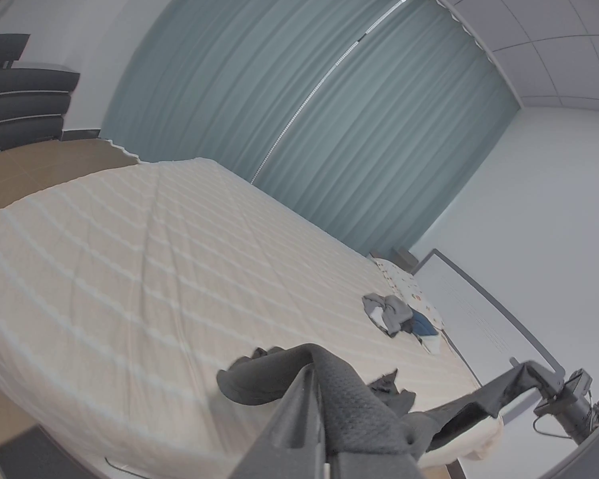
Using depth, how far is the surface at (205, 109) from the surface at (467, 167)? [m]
2.485 metres
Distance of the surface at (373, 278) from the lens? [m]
1.301 metres
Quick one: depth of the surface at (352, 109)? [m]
1.518 metres
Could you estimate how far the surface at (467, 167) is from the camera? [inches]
65.8 inches
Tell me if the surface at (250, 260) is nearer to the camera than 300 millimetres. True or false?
false
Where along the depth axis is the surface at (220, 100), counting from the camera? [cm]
147.4 centimetres
